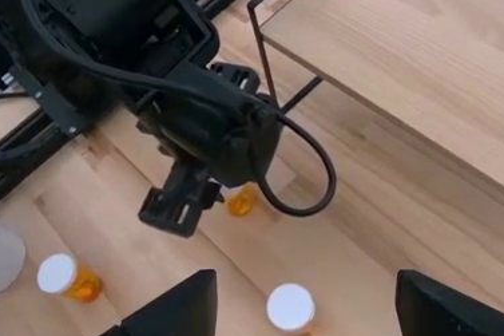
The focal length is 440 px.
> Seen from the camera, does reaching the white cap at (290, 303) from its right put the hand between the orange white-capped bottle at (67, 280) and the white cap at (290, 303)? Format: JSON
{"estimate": "no"}
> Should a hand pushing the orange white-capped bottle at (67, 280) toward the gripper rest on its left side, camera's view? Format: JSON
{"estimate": "yes"}
